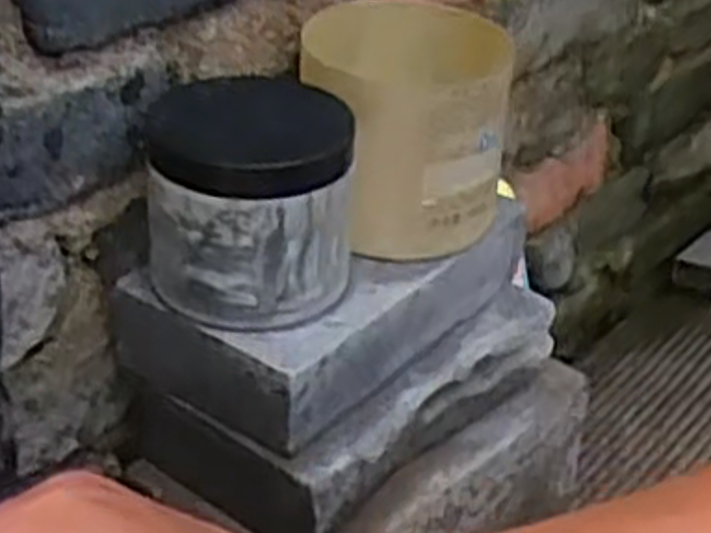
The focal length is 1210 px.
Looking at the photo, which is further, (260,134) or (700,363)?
(700,363)

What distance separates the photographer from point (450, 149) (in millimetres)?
563

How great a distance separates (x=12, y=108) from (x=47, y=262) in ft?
0.236

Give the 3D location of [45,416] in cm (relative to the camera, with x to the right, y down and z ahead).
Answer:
(-14.4, 7.0, 57.4)

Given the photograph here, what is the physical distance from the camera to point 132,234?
562mm

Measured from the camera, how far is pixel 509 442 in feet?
2.083

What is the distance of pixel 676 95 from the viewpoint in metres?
0.953

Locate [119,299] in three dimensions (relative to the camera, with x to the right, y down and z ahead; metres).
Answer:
(-0.110, 0.016, 0.571)

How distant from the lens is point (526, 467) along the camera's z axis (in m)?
0.649

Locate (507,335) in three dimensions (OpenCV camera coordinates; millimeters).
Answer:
(80, 36, 630)

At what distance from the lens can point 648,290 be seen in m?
1.030

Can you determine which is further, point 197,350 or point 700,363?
point 700,363

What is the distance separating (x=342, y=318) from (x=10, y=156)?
0.156 meters

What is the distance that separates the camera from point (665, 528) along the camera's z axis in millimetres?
255

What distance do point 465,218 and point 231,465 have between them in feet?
0.527

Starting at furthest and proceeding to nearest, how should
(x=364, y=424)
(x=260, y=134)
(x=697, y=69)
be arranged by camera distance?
(x=697, y=69) > (x=364, y=424) > (x=260, y=134)

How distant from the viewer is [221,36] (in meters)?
0.582

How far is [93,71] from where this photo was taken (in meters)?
0.526

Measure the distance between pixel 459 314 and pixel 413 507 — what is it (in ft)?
0.337

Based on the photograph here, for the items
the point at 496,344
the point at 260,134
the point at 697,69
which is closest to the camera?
the point at 260,134

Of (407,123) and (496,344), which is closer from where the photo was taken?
(407,123)

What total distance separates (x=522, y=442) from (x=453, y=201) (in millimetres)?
147

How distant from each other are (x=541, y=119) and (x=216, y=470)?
14.41 inches
